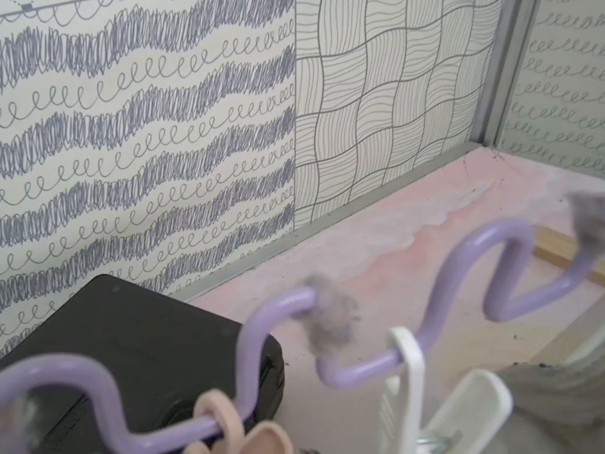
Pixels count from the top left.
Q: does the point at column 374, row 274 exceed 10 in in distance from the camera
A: yep
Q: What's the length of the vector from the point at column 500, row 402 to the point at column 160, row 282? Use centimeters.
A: about 34.8 cm
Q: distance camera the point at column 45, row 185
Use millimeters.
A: about 282 mm
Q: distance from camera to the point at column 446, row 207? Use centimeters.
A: about 53.9 cm
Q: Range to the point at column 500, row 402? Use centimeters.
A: about 12.3 cm
